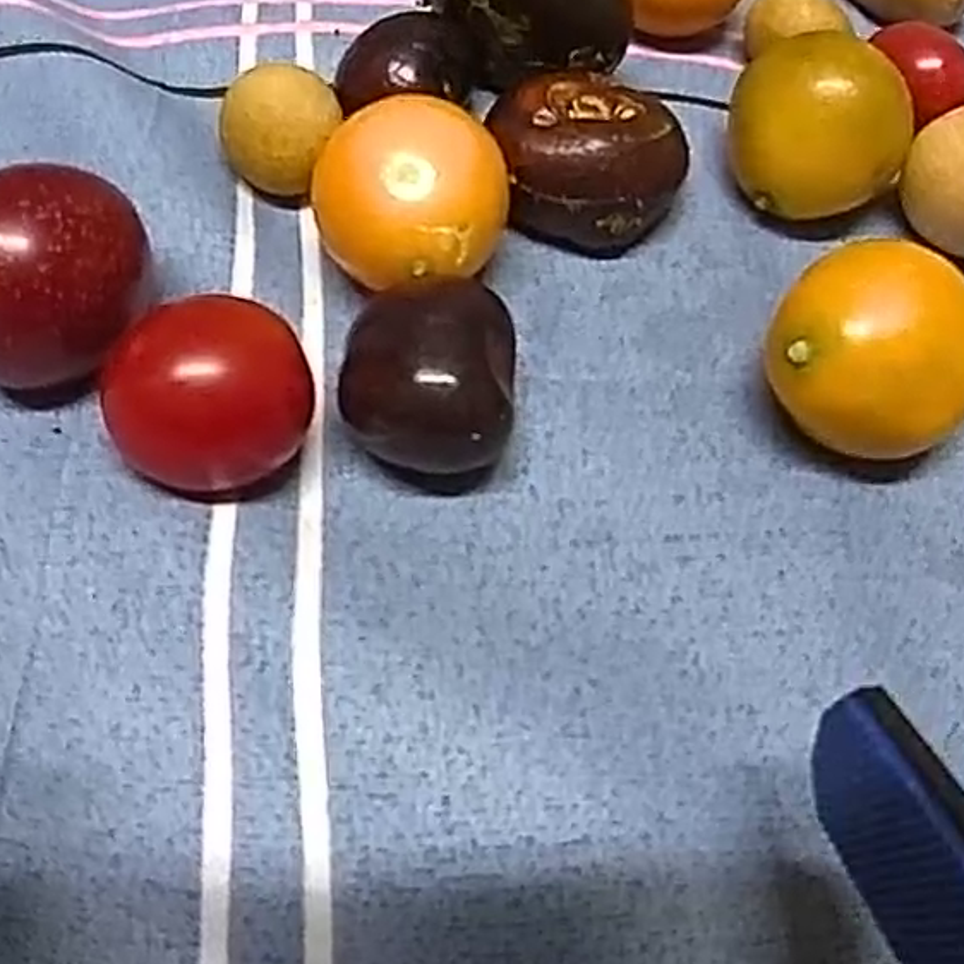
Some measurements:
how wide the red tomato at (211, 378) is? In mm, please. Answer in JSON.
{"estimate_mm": 32}

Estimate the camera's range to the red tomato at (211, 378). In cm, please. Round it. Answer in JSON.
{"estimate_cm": 15}

